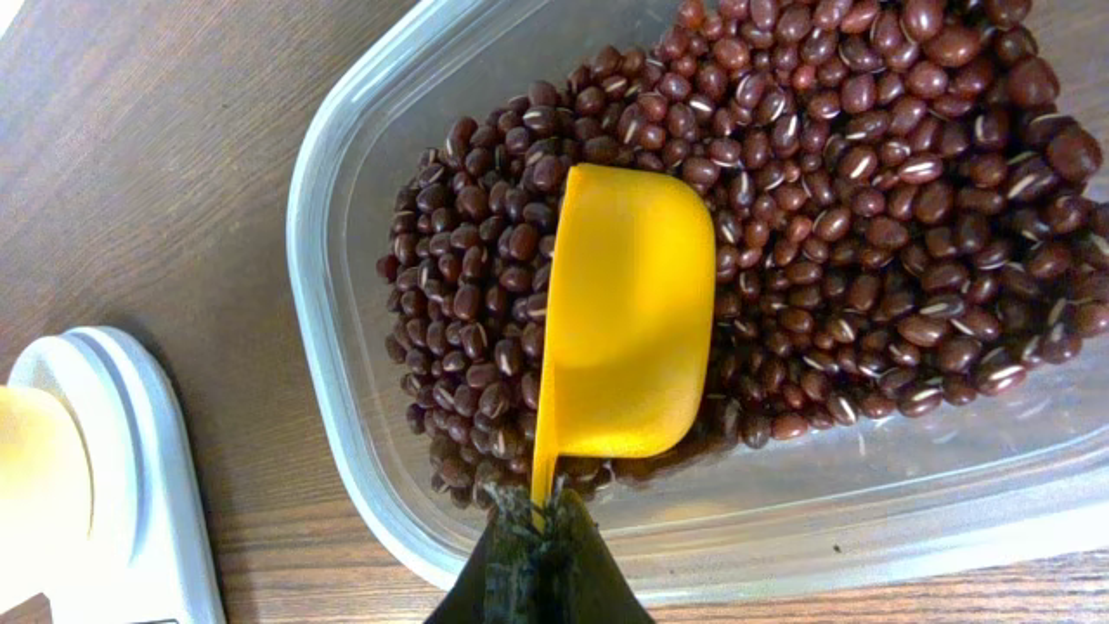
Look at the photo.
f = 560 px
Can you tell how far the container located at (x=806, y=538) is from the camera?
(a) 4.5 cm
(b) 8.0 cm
(b)
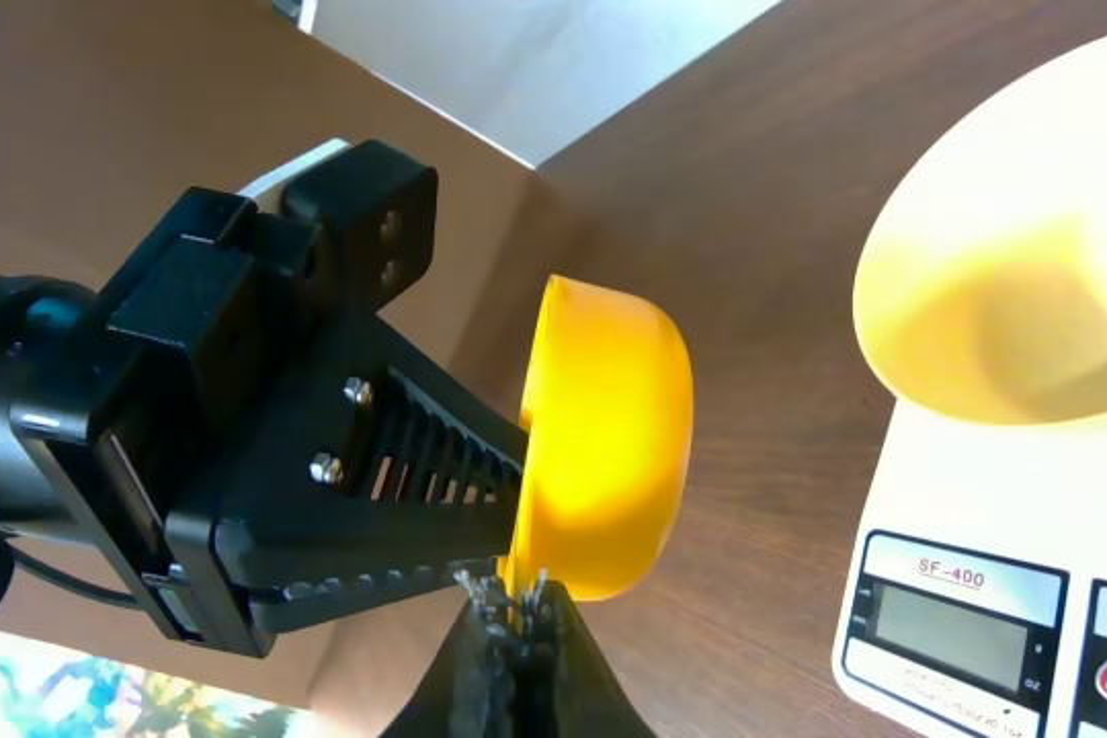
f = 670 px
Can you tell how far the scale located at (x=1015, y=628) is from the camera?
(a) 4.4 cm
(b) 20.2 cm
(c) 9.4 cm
(b)
